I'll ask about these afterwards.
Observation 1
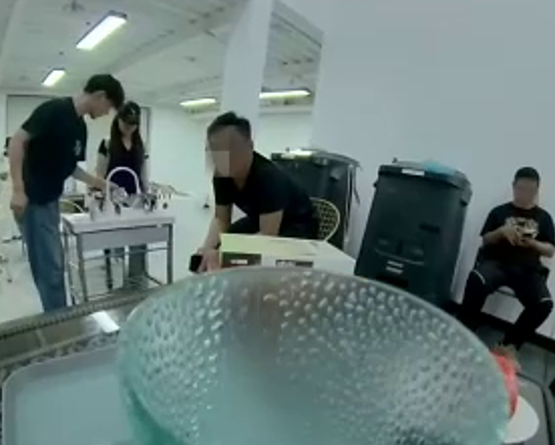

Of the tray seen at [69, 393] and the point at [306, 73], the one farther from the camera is the point at [306, 73].
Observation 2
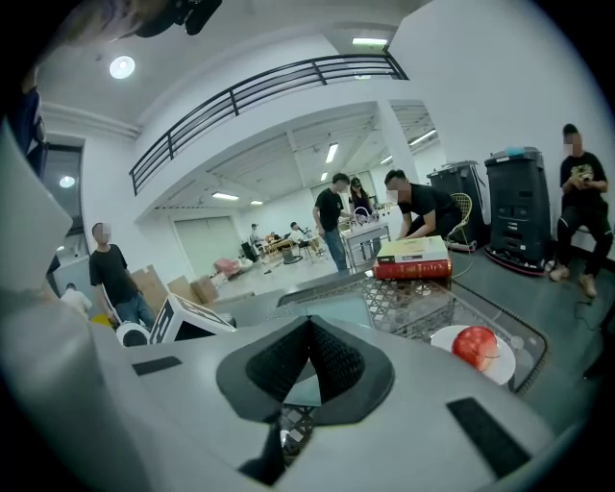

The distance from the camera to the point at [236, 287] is 12.9 feet.
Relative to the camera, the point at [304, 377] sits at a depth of 0.8 feet.
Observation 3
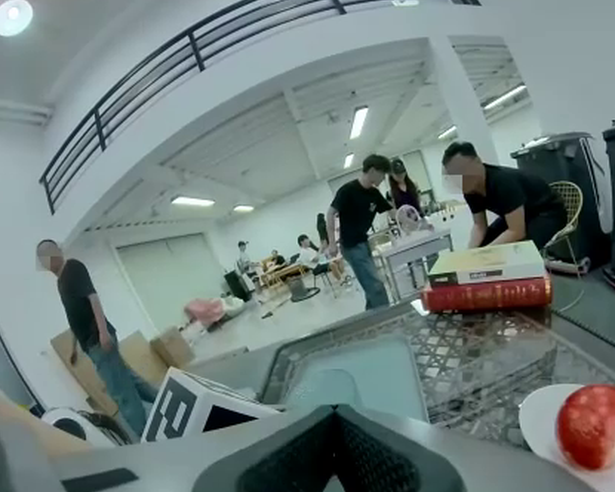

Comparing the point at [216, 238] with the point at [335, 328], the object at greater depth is the point at [216, 238].
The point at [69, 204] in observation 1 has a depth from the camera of 9.9 feet.
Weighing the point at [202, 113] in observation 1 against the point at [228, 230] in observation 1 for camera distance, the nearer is the point at [228, 230] in observation 1.
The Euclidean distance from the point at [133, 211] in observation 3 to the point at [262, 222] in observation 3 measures 9.6 feet.
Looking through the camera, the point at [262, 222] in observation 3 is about 18.9 feet away.
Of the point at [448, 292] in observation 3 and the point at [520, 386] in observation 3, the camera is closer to the point at [520, 386] in observation 3.
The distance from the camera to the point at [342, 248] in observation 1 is 7.5 feet.
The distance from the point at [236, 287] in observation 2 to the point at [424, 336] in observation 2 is 14.7 feet.
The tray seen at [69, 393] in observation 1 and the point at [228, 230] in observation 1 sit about 4.5 feet from each other.
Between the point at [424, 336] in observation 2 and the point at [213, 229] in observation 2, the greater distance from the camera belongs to the point at [213, 229] in observation 2.
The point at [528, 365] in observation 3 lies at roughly 0.7 feet from the camera.
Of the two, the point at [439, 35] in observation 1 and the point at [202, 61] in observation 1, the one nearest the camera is the point at [439, 35] in observation 1.
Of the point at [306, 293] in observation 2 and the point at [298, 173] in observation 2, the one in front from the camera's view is the point at [306, 293] in observation 2.
